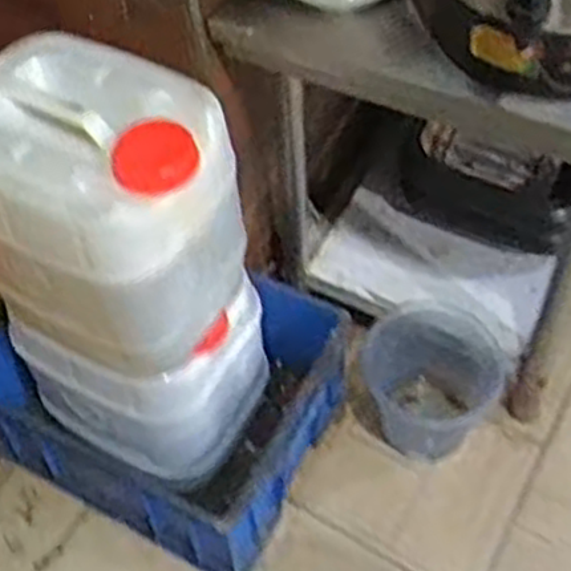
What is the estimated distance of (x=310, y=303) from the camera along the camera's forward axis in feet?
5.228

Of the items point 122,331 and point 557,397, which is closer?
point 122,331

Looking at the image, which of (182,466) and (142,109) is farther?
(182,466)

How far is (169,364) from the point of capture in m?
1.288

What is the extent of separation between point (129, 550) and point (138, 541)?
0.020m

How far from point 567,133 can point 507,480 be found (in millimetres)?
700

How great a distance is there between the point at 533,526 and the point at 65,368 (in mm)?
772

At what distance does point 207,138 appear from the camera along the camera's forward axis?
1.116 m

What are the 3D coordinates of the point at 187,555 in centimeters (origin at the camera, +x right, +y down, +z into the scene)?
(-15.0, 40.5, 146.4)

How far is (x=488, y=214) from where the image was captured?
159.8cm

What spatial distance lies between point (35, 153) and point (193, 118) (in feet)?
0.651

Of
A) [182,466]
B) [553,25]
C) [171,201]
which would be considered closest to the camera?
[553,25]

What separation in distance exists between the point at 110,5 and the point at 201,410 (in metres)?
0.618

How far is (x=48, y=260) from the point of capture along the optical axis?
3.652ft

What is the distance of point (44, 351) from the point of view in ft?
4.519

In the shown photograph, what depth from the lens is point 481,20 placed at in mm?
999

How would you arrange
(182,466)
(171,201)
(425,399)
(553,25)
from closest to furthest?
(553,25) → (171,201) → (182,466) → (425,399)

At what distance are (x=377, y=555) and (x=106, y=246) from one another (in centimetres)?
69.4

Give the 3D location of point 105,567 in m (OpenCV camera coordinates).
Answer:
(-0.283, 0.434, 1.498)

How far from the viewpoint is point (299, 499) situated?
1.579 m

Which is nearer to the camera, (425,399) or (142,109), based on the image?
(142,109)

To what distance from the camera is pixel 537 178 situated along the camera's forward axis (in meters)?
1.591

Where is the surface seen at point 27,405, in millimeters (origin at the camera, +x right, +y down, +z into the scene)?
(-422, 192, 1517)
